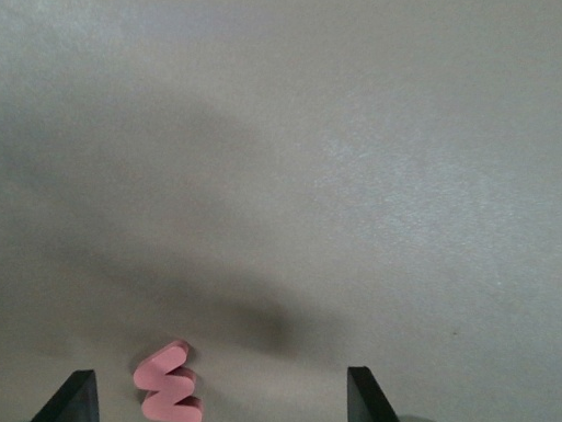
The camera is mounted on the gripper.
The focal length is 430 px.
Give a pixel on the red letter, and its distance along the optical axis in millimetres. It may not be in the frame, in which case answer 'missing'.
(170, 386), 179mm
